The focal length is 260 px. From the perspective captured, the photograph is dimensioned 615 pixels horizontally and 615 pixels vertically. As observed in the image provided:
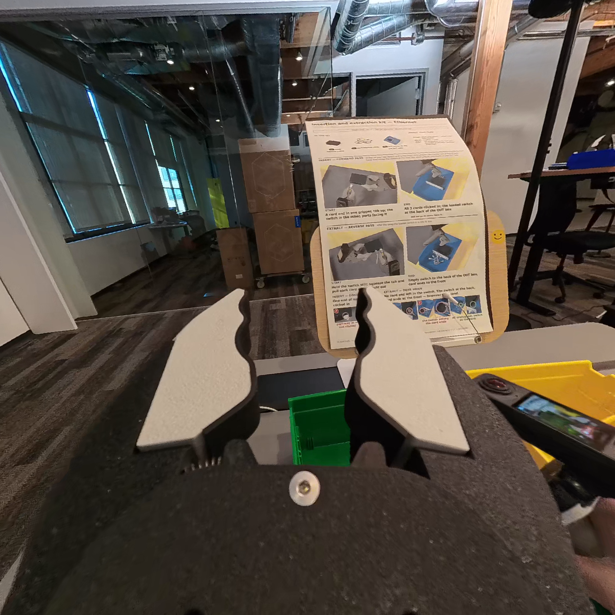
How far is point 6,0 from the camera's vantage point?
1782mm

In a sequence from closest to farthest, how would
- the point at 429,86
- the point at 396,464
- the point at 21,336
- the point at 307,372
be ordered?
the point at 396,464 → the point at 307,372 → the point at 21,336 → the point at 429,86

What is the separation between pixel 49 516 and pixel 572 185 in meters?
3.459

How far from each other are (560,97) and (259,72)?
4042mm

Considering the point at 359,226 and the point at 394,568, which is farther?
the point at 359,226

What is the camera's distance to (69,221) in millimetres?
3317

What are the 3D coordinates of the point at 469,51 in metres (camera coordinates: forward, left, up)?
(3.056, -1.914, 3.030)

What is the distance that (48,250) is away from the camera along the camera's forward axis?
8.436 feet

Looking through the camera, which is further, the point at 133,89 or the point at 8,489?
the point at 133,89

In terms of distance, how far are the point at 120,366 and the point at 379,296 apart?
2.393m

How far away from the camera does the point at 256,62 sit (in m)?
3.654

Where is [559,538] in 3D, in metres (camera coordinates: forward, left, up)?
(0.047, -0.046, -0.042)

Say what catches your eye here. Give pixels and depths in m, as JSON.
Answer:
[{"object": "instruction sheet", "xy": [399, 233], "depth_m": 0.431}, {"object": "yellow bin", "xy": [532, 376], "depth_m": 0.426}, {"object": "green bin", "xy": [319, 426], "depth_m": 0.408}]

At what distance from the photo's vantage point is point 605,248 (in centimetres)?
214.0

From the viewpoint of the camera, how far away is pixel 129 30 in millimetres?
2569

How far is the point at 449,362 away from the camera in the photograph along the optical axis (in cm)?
8.4

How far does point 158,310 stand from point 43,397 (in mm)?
1355

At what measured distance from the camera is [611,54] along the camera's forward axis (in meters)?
4.418
